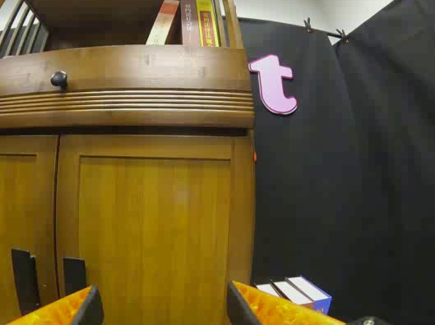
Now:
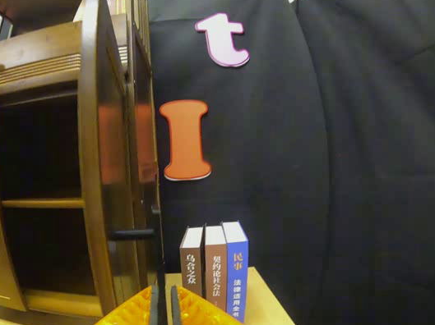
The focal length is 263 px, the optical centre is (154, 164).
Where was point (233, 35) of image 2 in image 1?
[284, 80]
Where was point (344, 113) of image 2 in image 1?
[380, 167]
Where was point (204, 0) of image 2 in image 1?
[253, 37]
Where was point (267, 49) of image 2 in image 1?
[313, 98]
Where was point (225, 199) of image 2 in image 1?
[265, 250]
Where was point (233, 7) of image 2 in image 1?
[282, 49]
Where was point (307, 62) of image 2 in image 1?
[348, 114]
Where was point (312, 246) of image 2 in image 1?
[336, 292]
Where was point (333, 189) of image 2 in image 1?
[361, 238]
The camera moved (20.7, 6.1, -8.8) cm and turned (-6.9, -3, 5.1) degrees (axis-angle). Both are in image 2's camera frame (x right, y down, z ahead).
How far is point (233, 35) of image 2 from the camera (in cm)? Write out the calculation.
Same point in image 1: (284, 80)
Lens distortion: too large to triangulate
Depth ≈ 94.2 cm
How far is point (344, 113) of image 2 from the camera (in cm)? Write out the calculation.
Same point in image 1: (380, 167)
Lens distortion: too large to triangulate
Depth ≈ 79.9 cm
